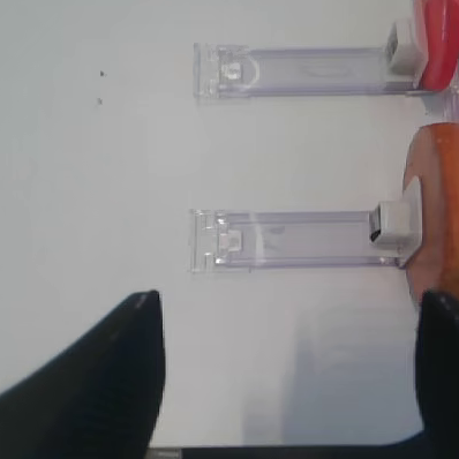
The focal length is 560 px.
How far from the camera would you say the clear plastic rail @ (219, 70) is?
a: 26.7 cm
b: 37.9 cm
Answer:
b
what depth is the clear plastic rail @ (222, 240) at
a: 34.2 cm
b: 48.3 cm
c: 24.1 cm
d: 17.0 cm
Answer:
a
